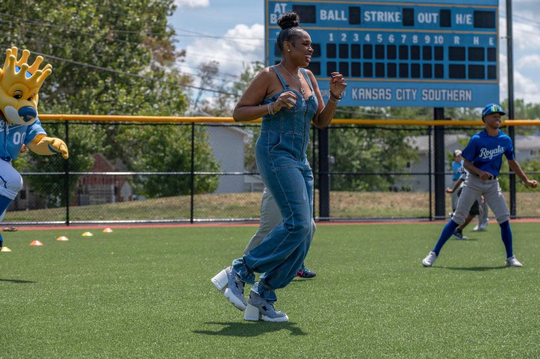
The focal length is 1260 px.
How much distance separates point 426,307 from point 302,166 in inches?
71.1

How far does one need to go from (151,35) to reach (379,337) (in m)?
59.8

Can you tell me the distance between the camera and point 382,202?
51364mm

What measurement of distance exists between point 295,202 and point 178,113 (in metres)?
54.7

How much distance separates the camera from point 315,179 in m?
35.5

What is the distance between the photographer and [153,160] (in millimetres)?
43670

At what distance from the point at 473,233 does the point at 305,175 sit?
15704 mm

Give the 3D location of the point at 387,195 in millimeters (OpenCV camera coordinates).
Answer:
(5003, 674, 53716)

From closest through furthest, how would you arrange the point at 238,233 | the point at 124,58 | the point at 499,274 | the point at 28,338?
the point at 28,338 → the point at 499,274 → the point at 238,233 → the point at 124,58

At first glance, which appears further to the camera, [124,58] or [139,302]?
[124,58]

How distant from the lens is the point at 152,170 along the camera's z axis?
43.5 metres

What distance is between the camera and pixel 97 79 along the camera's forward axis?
5970 cm

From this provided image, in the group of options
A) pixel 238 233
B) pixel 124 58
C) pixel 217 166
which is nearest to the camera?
pixel 238 233

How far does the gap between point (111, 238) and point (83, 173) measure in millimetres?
5794

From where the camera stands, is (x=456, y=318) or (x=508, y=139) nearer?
(x=456, y=318)

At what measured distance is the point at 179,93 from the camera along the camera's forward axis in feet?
203

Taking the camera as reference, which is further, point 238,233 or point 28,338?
point 238,233

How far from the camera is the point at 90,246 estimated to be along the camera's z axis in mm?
18888

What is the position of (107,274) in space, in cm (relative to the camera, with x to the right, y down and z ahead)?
(-167, 98, 1294)

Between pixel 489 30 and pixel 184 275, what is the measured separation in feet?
66.1

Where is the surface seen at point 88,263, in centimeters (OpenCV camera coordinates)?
(-213, 98, 1479)

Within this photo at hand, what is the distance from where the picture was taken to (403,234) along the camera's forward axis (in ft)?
75.9

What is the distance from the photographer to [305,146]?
8.65 meters
